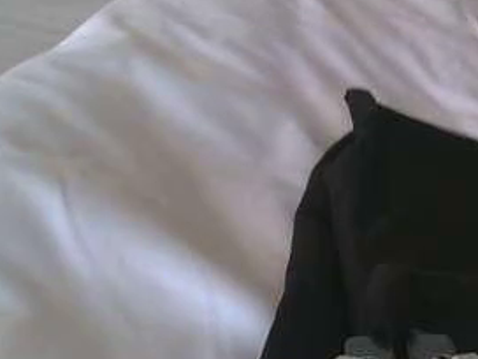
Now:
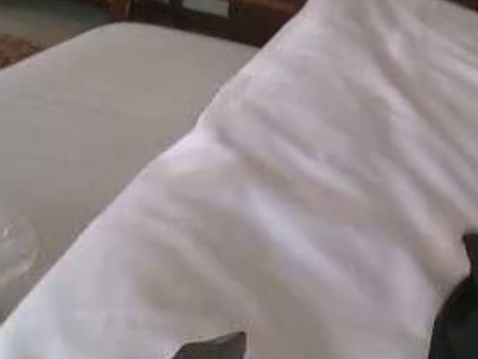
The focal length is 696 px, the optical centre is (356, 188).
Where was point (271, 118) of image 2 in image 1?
[171, 8]
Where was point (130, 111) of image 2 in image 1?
[40, 22]
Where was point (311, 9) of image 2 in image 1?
out of view
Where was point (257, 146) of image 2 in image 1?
[152, 30]
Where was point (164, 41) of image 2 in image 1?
out of view
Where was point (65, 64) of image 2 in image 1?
out of view
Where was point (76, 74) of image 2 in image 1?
out of view
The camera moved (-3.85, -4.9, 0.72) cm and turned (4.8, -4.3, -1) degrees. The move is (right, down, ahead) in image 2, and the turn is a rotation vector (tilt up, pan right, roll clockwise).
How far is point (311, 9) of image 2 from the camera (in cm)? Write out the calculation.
In image 1: out of view, so can't triangulate
Depth by eye ~ 132.3 cm
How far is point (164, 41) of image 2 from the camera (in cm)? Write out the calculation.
In image 1: out of view, so can't triangulate
Depth by eye ~ 150.7 cm
